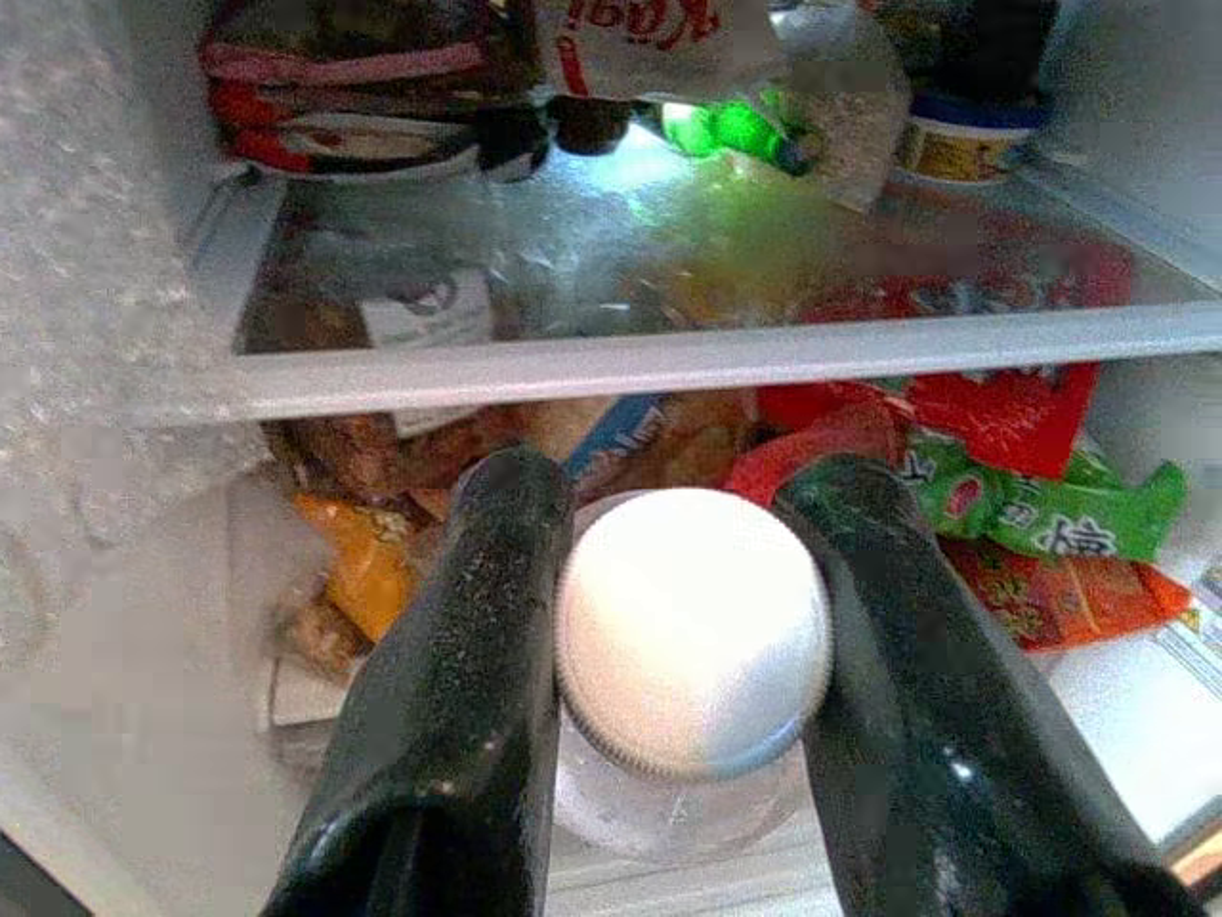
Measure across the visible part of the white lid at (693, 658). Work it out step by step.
True size ≈ 2.9 cm
Opposite edges: (693, 490), (693, 778)
Size in pixels = 778 - 490 = 288 px
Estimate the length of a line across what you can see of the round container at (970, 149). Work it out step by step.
True size ≈ 4.8 cm
Opposite edges: (967, 183), (975, 104)
Size in pixels = √((975 - 967)² + (183 - 104)²) = 79 px
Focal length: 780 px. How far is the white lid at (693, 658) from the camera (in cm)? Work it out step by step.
Depth = focal length × true size / size in pixels = 780 × 2.9 / 288 = 7.9 cm
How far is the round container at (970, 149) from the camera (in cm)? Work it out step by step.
Depth = focal length × true size / size in pixels = 780 × 4.8 / 79 = 47.4 cm
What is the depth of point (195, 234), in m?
0.368
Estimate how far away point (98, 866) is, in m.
0.262
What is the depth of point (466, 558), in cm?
7.4
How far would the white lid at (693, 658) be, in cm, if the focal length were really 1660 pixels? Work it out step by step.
Depth = focal length × true size / size in pixels = 1660 × 2.9 / 288 = 16.7 cm
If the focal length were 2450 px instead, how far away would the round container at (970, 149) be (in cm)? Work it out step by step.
Depth = focal length × true size / size in pixels = 2450 × 4.8 / 79 = 148.9 cm
